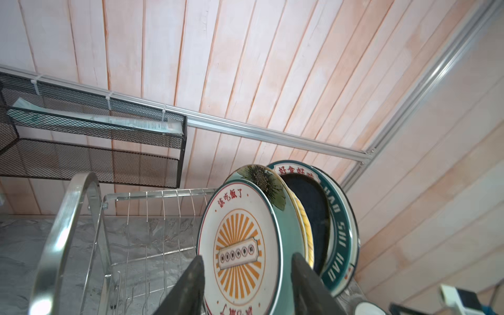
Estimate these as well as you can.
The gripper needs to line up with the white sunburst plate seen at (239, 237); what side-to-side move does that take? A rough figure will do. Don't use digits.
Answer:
One centimetre left
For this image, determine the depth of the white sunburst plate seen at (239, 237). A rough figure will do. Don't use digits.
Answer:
Twenty-five centimetres
